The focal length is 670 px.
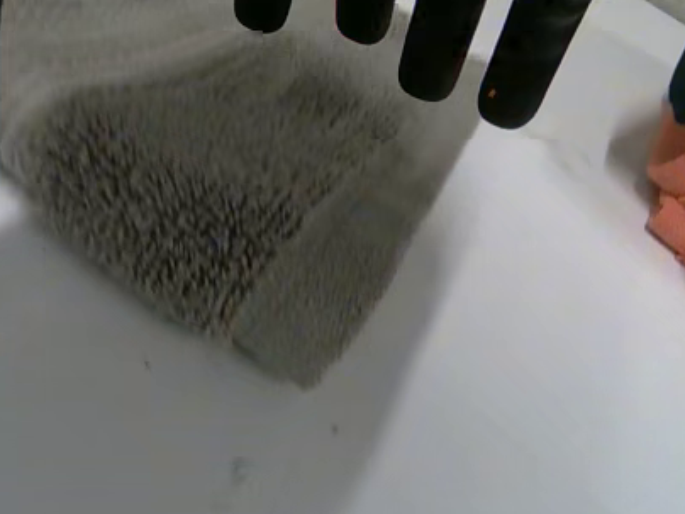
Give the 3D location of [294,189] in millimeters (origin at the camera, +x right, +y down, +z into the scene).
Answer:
(-14, -19, 188)

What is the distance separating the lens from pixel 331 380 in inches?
6.05

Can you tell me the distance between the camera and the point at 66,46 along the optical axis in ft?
0.60

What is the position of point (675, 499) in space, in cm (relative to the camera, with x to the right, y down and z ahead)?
(8.3, 6.0, 18.2)

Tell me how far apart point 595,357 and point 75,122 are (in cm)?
16.0

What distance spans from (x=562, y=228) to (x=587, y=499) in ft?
0.34

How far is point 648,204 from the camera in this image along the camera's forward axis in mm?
287

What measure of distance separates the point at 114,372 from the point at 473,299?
10.6cm

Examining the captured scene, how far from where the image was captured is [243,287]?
0.16 meters

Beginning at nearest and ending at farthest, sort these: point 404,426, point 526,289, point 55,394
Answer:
point 55,394 → point 404,426 → point 526,289

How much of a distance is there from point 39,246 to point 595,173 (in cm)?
22.6

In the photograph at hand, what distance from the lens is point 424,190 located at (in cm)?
21.8

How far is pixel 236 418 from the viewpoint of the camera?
5.36 inches

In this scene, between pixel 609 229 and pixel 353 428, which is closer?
pixel 353 428

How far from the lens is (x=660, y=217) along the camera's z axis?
26.8cm

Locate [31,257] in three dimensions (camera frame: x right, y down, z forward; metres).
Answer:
(-0.066, 0.000, 0.135)

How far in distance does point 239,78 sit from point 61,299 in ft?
0.34

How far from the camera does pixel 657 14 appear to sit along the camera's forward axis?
1.886ft

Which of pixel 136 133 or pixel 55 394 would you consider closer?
pixel 55 394

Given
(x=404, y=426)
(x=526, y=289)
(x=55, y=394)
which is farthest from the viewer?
(x=526, y=289)

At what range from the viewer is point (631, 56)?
0.43 m

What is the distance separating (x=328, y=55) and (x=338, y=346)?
129 mm
